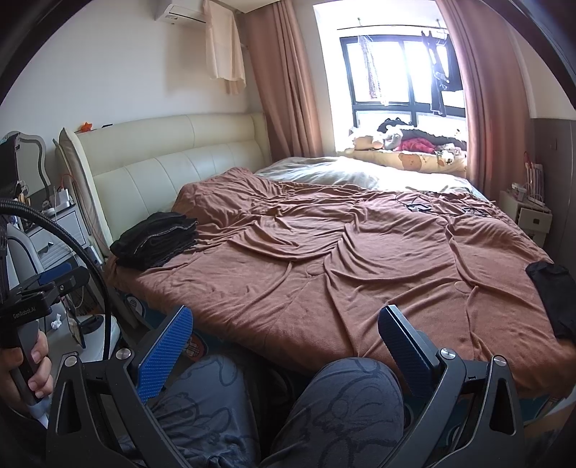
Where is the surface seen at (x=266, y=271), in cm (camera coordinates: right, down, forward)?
(-5.7, 7.7, 61.4)

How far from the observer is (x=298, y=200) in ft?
3.631

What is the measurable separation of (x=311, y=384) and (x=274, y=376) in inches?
7.26

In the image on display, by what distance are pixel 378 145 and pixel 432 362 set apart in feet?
6.200

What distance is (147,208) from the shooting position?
1.018m

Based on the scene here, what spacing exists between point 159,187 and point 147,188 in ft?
0.247

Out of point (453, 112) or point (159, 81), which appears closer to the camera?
point (159, 81)

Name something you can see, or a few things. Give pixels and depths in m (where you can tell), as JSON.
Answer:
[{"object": "dark garment", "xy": [554, 299]}, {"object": "bed", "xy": [360, 288], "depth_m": 0.489}]

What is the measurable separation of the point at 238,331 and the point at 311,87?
197.3cm

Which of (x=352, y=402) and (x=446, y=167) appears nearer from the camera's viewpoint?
(x=352, y=402)

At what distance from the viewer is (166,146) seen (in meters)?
1.146

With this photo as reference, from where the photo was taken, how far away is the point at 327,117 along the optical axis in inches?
67.60

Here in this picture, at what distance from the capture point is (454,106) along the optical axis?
1.551m

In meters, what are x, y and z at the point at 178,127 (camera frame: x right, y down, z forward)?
(-0.713, -0.758, 1.202)

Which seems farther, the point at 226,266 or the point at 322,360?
the point at 226,266

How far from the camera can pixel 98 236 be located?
30.39 inches

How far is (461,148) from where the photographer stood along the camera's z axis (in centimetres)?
131.6

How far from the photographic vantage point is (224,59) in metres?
1.292
